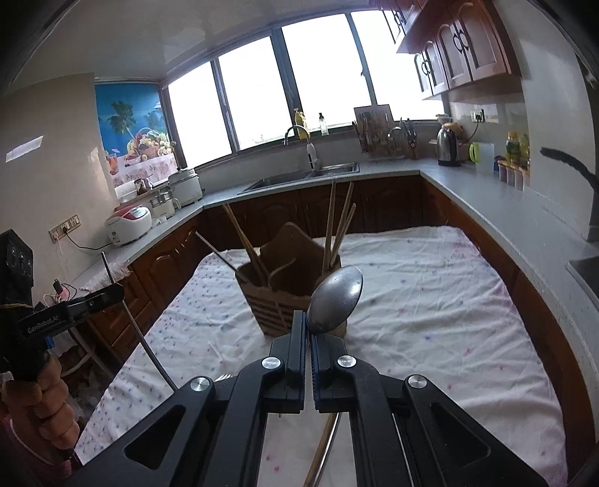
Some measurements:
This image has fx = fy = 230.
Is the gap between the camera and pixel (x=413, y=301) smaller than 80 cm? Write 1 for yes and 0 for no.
1
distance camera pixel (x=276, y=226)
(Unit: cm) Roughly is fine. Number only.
148
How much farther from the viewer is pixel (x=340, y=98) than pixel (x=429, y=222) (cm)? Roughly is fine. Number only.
51
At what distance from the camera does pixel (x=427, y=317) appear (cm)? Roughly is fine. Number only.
34
